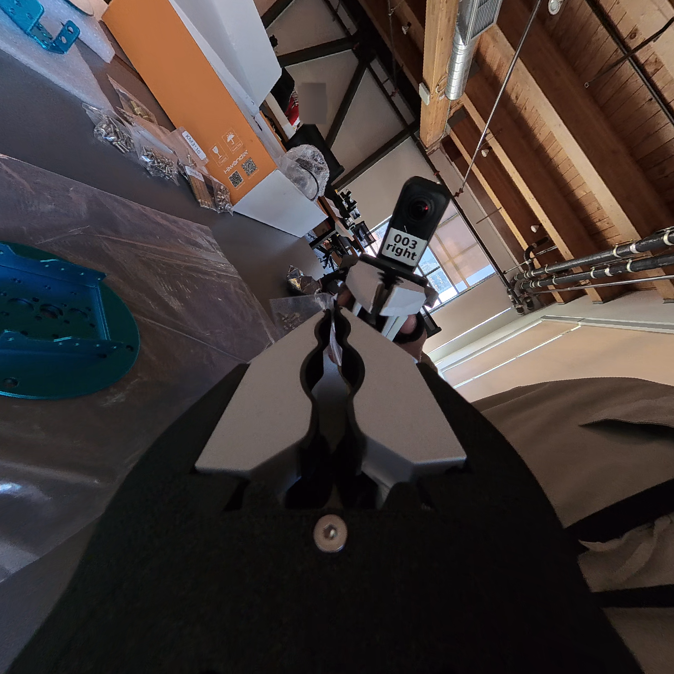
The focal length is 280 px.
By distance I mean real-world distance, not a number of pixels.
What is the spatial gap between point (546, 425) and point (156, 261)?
39.8 cm

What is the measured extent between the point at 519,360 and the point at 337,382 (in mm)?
4474

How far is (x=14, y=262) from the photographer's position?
12.4 centimetres

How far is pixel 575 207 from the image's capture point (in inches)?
152.38

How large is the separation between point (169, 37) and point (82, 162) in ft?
0.975

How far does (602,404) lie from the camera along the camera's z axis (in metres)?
0.298

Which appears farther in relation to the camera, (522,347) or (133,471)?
(522,347)

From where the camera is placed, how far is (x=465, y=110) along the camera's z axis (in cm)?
489.5

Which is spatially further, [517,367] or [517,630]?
[517,367]

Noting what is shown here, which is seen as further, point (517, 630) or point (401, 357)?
point (401, 357)

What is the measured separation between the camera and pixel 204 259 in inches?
10.57

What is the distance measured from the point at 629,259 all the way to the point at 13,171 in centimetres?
437.5

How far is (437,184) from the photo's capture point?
25.8 centimetres

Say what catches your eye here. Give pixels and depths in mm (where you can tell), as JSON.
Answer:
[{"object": "blue square bracket", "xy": [54, 321], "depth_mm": 129}, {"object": "small clear plastic packet", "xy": [334, 337]}]

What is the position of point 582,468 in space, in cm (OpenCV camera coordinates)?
(21.3, 11.5, 24.6)

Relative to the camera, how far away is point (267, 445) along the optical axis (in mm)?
69

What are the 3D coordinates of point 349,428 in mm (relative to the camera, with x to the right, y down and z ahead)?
(3, 25, 76)

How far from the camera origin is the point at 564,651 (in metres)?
0.038
